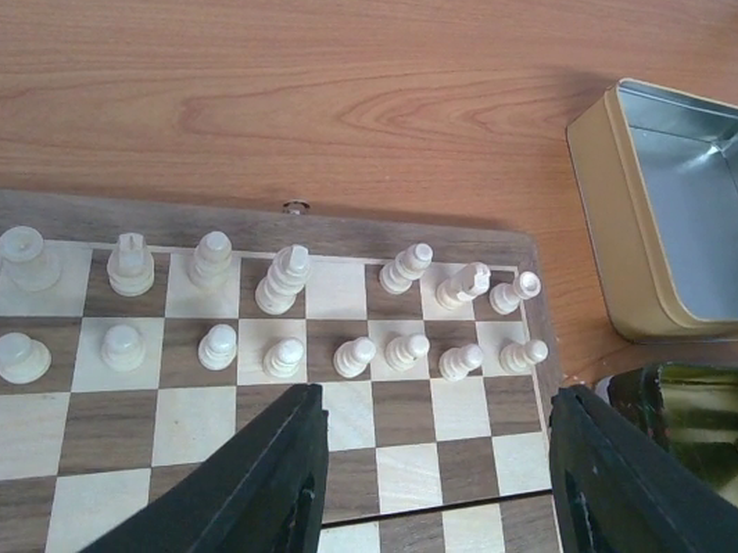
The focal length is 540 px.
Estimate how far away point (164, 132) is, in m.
0.29
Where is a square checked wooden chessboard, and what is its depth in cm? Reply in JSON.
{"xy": [93, 441], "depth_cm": 20.4}
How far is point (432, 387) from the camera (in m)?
0.27
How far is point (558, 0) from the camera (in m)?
0.50
